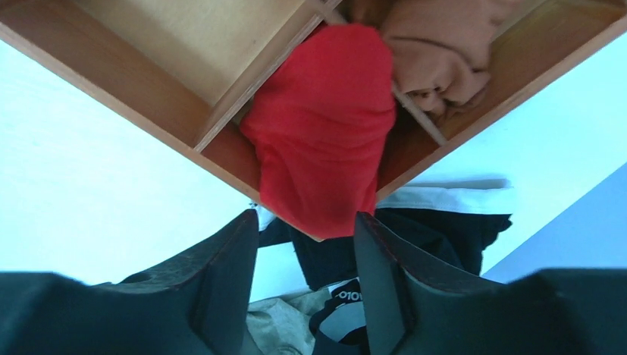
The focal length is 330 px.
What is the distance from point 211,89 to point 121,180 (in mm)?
95

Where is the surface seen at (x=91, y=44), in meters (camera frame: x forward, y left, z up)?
(0.146, 0.100, 0.060)

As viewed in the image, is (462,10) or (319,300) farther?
(319,300)

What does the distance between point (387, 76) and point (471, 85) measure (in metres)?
0.045

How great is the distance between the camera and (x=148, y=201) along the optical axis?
23.2cm

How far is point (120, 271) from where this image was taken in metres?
0.279

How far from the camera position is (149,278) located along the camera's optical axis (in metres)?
0.070

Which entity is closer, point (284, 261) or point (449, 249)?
point (449, 249)

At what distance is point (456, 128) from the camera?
16.2cm

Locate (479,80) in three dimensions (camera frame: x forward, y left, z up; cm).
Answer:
(15.0, -7.6, 4.5)

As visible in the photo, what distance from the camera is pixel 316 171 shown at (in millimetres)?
153

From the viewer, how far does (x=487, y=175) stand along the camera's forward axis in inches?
9.23

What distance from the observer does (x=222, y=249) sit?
9.3cm

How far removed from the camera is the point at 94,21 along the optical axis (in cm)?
15.7

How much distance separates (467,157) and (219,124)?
0.544ft

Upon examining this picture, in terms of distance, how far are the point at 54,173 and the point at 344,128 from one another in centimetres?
19.8

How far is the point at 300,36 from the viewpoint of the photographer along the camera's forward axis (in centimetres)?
12.8

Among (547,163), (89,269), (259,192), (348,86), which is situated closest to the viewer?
(348,86)

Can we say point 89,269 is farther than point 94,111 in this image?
Yes

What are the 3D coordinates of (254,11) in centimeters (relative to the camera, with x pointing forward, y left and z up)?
(16.2, 2.9, 8.2)

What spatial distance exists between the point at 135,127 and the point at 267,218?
101mm

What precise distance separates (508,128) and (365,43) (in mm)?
138

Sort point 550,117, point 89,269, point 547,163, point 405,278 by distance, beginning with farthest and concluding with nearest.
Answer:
1. point 89,269
2. point 547,163
3. point 550,117
4. point 405,278
